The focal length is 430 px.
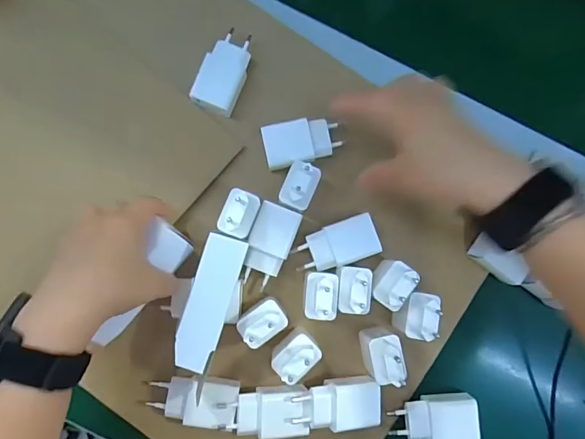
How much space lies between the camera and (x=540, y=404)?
1.361ft

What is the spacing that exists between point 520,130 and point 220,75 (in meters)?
0.305

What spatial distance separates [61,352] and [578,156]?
48.3 cm

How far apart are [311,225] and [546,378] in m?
0.273

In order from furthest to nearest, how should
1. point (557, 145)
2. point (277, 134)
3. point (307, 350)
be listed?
point (557, 145), point (277, 134), point (307, 350)

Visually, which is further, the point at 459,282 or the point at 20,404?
the point at 459,282

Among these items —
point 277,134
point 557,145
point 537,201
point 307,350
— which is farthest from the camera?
point 557,145

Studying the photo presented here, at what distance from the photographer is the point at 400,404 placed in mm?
397

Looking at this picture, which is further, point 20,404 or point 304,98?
point 304,98

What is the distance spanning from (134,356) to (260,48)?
0.317 metres

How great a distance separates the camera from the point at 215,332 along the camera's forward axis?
1.100 feet

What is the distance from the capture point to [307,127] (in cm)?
39.4

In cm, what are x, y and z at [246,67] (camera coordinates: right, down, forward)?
(-4.4, -14.4, 40.4)

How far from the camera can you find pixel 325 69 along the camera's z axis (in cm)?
41.6

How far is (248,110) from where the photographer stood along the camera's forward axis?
0.417 m

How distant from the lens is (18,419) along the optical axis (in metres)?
0.248

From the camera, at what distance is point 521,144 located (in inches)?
16.92

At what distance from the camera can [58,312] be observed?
27.2cm

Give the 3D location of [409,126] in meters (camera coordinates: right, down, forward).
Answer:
(0.080, -0.063, 0.292)

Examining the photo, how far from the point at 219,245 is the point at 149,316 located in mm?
122

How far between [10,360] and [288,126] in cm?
27.4

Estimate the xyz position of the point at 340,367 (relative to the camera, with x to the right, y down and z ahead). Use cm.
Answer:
(4.6, 14.0, 40.2)

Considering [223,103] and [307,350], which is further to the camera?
[223,103]
